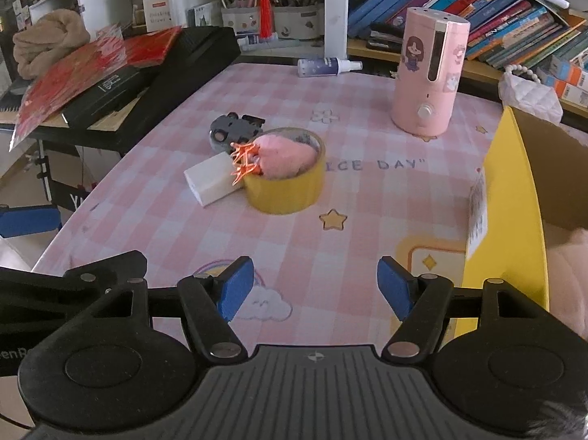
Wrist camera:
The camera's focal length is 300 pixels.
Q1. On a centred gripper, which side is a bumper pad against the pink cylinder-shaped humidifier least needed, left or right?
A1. left

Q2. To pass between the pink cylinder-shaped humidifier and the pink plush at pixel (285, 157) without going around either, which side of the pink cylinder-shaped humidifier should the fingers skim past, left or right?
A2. left

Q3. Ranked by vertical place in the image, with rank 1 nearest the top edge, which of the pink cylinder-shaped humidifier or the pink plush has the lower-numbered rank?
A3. the pink cylinder-shaped humidifier

